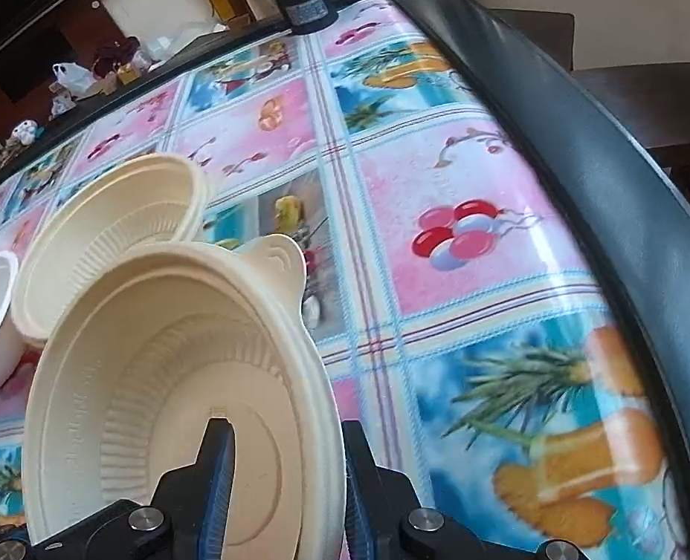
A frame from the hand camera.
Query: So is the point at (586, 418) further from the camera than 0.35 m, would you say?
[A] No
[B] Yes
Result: A
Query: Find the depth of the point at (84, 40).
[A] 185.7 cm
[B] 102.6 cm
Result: A
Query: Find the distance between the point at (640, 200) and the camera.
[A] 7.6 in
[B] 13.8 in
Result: A
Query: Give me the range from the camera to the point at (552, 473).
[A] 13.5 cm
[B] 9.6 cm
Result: A
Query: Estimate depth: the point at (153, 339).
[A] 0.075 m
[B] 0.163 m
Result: B
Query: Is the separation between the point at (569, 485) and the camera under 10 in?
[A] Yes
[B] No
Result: A
